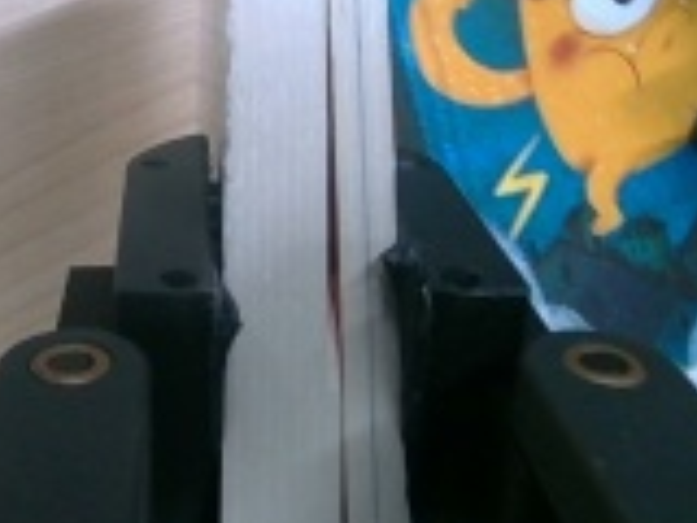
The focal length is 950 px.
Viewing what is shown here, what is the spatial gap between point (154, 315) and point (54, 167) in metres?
0.16

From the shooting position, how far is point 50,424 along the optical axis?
6.7 centimetres

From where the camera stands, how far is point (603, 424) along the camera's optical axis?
72 mm

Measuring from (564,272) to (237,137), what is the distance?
7.16 inches

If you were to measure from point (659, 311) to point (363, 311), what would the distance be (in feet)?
0.66

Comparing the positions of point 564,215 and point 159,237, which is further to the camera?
point 564,215

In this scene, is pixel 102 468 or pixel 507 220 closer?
pixel 102 468

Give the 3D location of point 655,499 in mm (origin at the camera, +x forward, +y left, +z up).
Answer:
(65, -19, -15)

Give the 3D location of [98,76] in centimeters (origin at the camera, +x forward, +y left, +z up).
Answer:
(23.2, 6.4, 4.7)

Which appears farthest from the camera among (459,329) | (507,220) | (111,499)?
(507,220)

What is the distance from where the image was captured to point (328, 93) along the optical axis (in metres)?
0.10

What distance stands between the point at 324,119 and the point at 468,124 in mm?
159

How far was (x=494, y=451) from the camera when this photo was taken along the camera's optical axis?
8.8 cm

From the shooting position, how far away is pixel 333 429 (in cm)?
8.8

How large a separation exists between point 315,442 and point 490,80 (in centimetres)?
18.1

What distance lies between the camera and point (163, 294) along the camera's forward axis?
0.261ft

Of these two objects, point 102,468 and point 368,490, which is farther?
point 368,490

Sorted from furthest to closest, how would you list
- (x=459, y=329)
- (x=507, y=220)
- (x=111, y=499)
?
(x=507, y=220), (x=459, y=329), (x=111, y=499)

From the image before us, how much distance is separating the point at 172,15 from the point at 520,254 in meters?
0.11

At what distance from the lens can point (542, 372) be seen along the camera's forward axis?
0.258ft

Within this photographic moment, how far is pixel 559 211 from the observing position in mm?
260

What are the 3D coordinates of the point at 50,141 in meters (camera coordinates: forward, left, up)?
(0.226, 0.074, 0.030)

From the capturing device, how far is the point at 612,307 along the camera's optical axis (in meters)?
0.27
